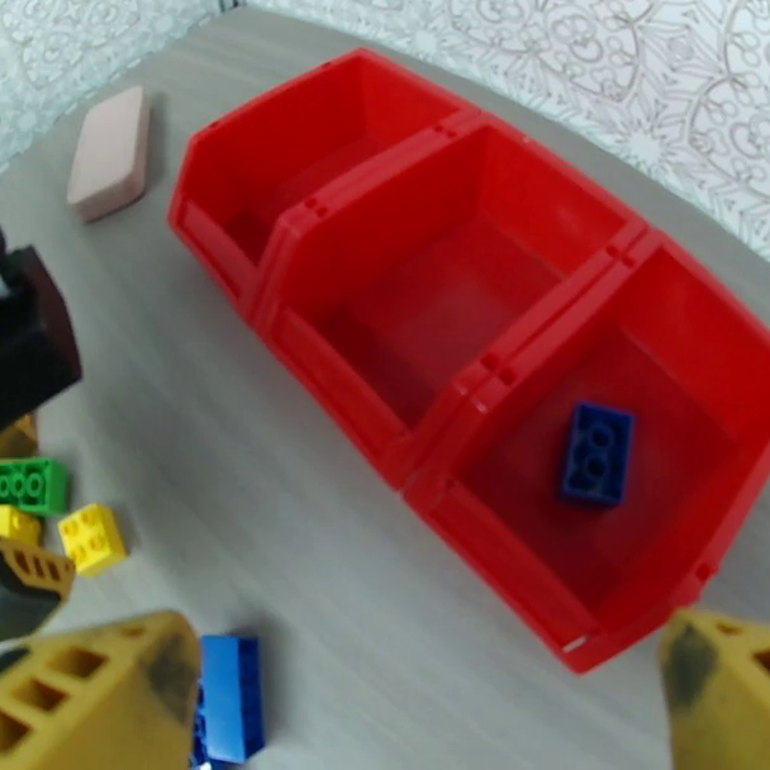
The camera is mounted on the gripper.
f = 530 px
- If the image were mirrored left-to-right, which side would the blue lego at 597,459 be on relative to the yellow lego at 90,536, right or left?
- Left
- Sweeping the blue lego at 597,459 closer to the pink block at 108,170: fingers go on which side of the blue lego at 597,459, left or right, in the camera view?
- Right
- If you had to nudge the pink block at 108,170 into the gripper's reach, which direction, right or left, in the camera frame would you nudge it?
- Right
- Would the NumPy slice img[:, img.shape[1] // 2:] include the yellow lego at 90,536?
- No
